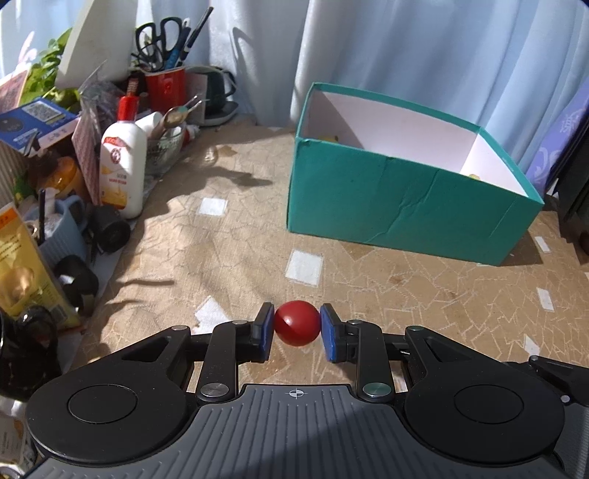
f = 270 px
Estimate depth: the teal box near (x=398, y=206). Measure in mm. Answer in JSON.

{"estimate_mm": 248}

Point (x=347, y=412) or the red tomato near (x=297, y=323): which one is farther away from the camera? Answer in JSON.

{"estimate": "red tomato near (x=297, y=323)"}

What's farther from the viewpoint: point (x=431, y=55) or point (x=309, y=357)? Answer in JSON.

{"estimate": "point (x=431, y=55)"}

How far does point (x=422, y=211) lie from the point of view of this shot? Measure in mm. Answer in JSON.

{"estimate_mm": 248}

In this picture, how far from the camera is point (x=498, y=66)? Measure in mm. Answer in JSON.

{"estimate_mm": 383}

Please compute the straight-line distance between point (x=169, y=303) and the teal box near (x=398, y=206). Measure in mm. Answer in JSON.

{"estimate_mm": 229}

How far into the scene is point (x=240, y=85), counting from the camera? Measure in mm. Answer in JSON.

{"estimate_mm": 457}

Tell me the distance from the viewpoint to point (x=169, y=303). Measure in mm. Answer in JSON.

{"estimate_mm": 225}

